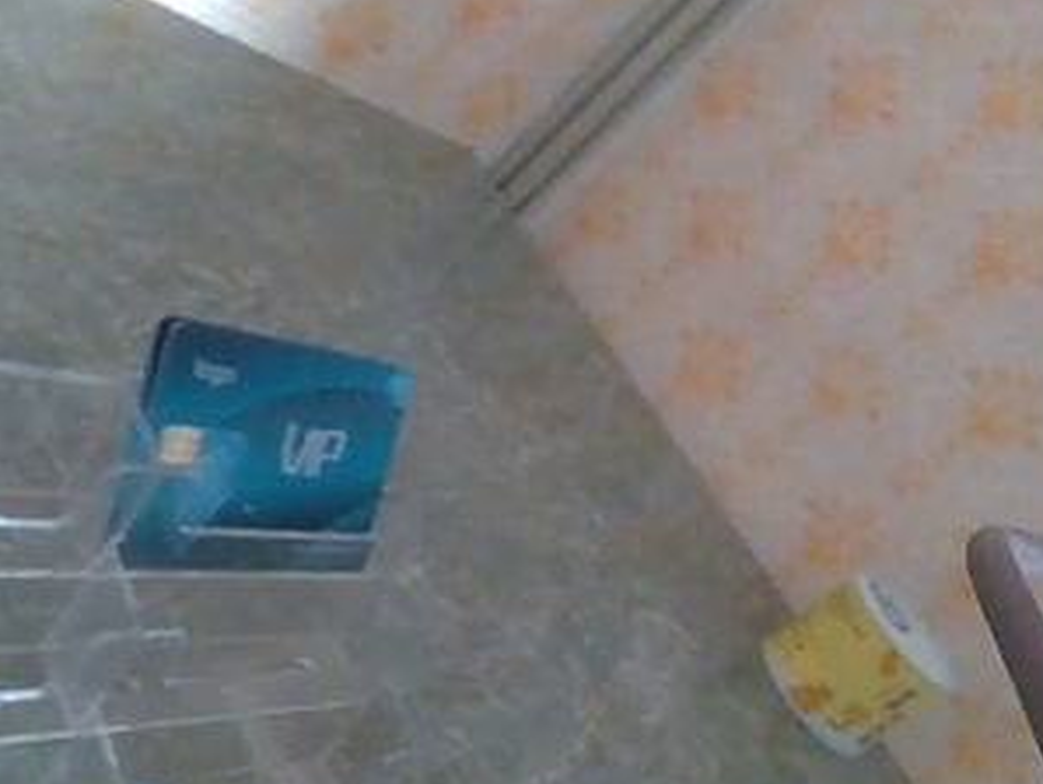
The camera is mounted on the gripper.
<question>The bright blue credit card: how wide (centimetres)?</question>
<answer>5.4</answer>
<question>From the camera, how far is the bright blue credit card (centimetres)?</question>
<answer>32.1</answer>
